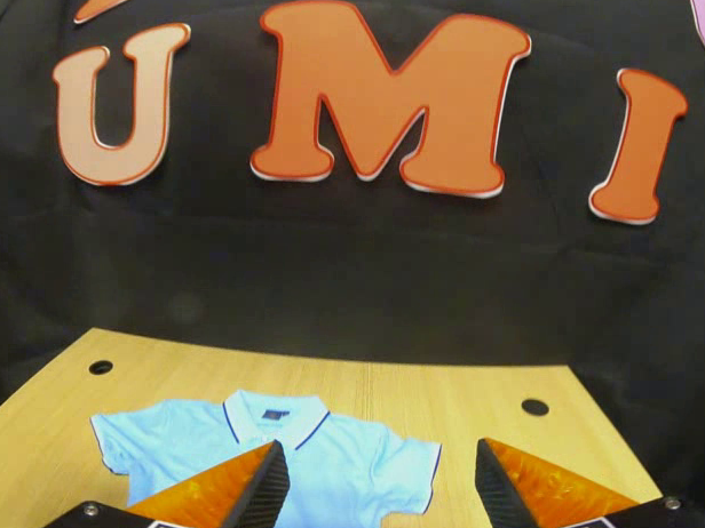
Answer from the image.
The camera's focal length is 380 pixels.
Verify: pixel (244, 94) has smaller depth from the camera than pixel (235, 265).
yes
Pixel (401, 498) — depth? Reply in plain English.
In this image, the depth of pixel (401, 498) is roughly 35.1 centimetres.
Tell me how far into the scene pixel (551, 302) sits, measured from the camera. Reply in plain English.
Along the camera's viewing axis, pixel (551, 302) is 56.9 centimetres out.
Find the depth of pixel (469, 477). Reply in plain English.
In camera coordinates, pixel (469, 477) has a depth of 38.6 centimetres.
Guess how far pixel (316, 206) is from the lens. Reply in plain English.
Relative to the camera, pixel (316, 206) sits at a depth of 52.6 centimetres.
